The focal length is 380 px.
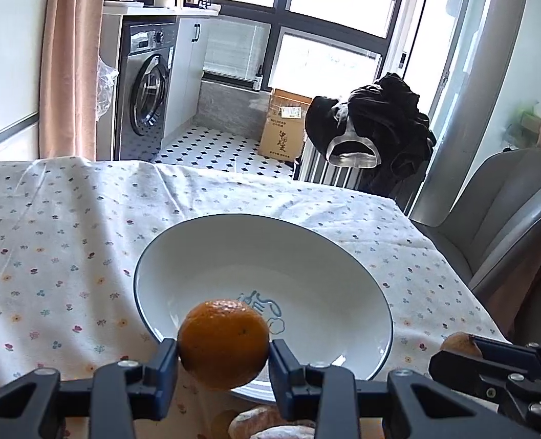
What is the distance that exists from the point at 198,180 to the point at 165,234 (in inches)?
7.56

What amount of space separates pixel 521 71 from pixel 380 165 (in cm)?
64.8

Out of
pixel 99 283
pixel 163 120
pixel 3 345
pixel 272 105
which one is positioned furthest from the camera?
pixel 272 105

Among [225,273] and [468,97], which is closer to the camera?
[225,273]

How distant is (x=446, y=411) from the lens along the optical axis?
74 millimetres

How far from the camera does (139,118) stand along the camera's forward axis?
5.845ft

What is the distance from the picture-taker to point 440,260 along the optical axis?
484mm

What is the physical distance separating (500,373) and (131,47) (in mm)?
1714

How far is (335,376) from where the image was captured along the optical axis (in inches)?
3.68

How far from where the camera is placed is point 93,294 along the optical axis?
28.4 centimetres

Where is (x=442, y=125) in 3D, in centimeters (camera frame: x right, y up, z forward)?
(72.3, 39.9, 144.5)

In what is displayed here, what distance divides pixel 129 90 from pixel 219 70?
1316mm

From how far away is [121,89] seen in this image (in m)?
1.515

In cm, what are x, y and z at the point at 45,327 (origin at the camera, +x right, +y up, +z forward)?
(-16.8, -7.9, 24.2)

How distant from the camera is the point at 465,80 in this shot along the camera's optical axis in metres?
1.160

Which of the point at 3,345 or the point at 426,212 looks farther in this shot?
the point at 426,212

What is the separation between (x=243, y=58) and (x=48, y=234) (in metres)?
2.692

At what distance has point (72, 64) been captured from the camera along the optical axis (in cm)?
100.6

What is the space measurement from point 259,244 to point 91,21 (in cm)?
109.3

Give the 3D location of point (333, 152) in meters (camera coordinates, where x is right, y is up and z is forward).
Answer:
(0.217, 0.230, 1.270)

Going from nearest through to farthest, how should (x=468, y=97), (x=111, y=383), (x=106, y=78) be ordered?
(x=111, y=383) → (x=468, y=97) → (x=106, y=78)

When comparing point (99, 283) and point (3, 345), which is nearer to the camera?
point (3, 345)

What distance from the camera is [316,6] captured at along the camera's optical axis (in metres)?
2.427
